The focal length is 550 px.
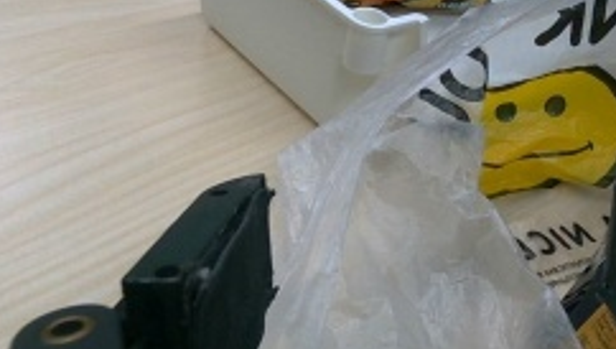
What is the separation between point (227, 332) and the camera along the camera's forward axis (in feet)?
0.259

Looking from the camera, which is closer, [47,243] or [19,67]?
[47,243]

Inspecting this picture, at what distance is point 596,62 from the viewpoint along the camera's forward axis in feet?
0.825

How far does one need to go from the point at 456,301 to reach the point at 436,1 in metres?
0.281

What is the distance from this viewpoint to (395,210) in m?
0.192

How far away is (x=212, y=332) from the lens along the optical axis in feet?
0.240

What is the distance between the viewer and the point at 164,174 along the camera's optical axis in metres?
0.276

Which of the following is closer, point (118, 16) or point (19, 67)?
point (19, 67)

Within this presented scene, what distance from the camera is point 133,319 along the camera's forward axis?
69mm

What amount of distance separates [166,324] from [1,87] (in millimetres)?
290

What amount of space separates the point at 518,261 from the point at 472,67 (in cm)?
8.9

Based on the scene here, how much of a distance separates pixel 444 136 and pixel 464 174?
0.065ft

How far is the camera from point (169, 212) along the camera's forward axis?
0.258 metres

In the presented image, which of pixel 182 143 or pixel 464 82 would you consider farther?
pixel 182 143

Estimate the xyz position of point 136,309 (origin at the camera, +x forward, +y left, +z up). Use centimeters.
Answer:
(6.9, 2.0, -1.6)

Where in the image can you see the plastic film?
(418, 286)

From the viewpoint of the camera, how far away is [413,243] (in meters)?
0.187

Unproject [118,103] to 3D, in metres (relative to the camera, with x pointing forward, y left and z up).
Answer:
(0.313, 0.098, 0.038)
